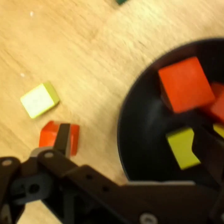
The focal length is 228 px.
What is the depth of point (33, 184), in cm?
11.2
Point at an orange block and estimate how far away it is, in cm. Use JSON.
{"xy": [186, 82], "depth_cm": 22.5}
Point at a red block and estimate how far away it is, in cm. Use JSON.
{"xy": [48, 135], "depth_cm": 26.1}
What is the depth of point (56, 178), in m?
0.098
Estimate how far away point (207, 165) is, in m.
0.144
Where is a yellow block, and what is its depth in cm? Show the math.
Position in the image: (40, 100)
Edge pixels: (25, 109), (55, 90)
Apparent size = sqrt((55 - 25)**2 + (109 - 90)**2) = 36 px
Real size ~ 4.4 cm
Distance = focal length * real size / apparent size = 228 * 4.4 / 36 = 27.9 cm
